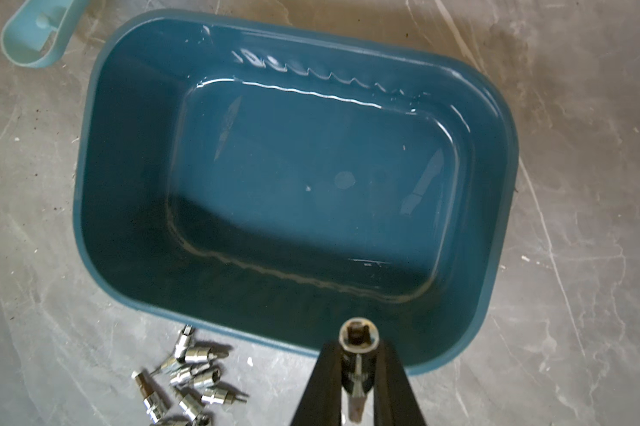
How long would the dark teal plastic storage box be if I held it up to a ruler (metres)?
0.25 m

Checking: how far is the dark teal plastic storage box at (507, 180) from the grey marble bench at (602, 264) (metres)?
0.13 m

